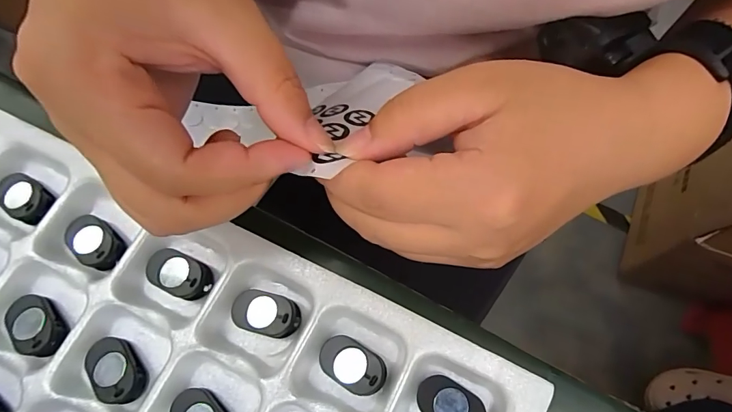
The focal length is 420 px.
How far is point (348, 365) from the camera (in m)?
0.168
